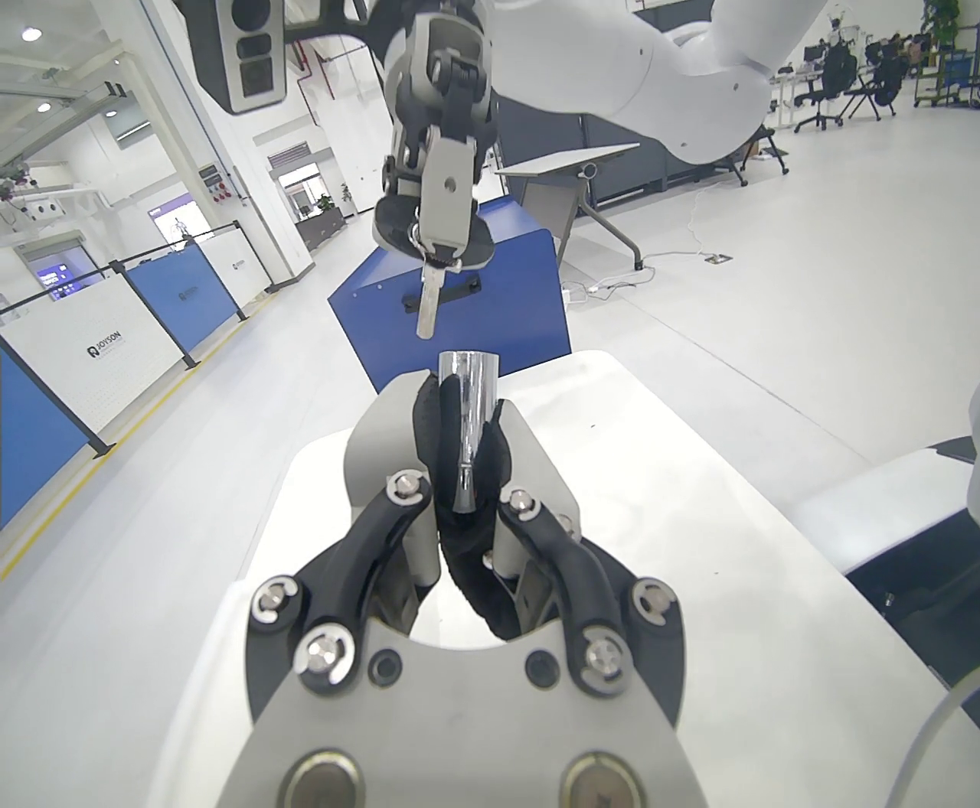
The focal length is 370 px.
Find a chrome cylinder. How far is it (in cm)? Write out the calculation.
Pixel: (478, 369)
Edge pixels: (468, 351), (468, 512)
Size in pixels = 512 - 351 = 161 px
Physical size ≈ 5.0 cm
Depth = focal length · physical size / size in pixels = 370 · 5.0 / 161 = 11.5 cm
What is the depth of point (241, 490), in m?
1.726
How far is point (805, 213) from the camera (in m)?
2.448
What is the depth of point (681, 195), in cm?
366.4
